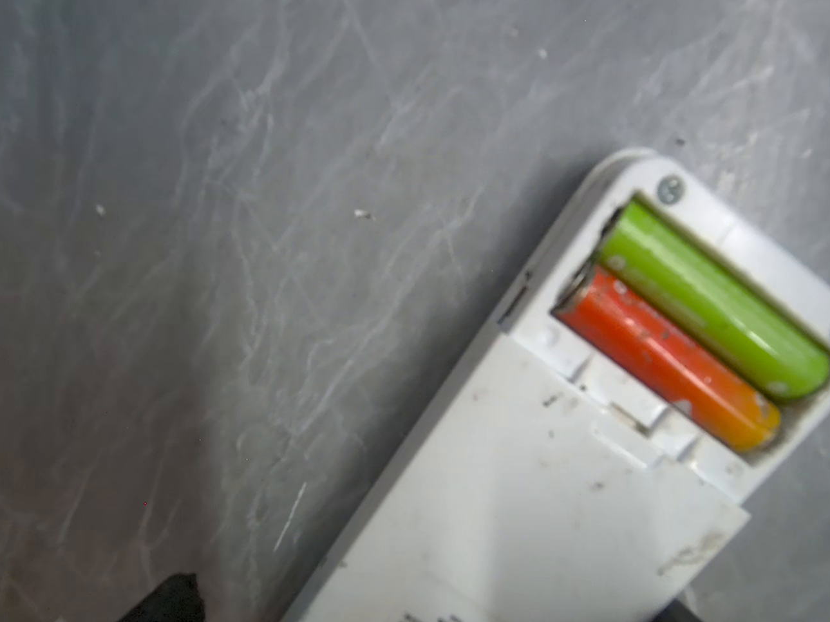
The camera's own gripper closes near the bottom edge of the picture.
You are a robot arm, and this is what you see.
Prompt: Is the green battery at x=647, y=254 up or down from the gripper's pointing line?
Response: Up.

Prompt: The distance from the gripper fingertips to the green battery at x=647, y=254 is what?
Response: Approximately 0.08 m.

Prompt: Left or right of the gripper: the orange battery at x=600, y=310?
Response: Right.

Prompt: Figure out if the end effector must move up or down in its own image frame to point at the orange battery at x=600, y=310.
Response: Up.

